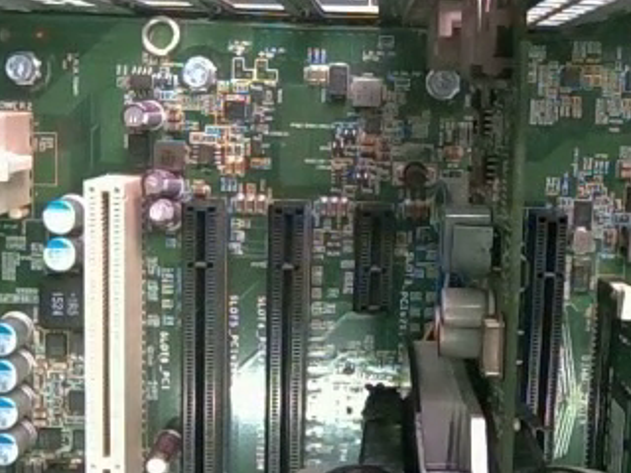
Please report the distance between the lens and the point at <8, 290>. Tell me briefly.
Relative to the camera, the point at <8, 290> sits at a depth of 20.1 centimeters.
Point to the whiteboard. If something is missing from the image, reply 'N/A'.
N/A
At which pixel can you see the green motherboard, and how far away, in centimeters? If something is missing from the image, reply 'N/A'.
<314, 148>, 18.9 centimeters
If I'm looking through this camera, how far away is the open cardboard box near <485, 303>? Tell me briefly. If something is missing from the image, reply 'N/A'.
N/A
